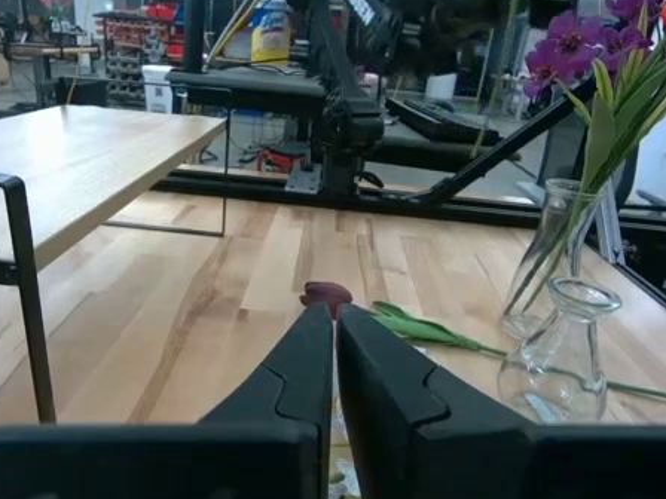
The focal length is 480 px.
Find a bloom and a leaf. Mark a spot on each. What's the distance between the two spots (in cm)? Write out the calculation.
Bloom: pixel (576, 34), depth ≈ 34.0 cm
Leaf: pixel (602, 131), depth ≈ 33.0 cm
Difference across the image ≈ 7.3 cm
Depth difference = 34.0 - 33.0 = 1.0 cm
Straight-line distance = √(difference across the image² + depth difference²) = √(7.3² + 1.0²) = 7.4 cm
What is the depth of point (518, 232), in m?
0.713
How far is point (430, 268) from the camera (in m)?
0.576
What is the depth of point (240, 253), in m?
0.570
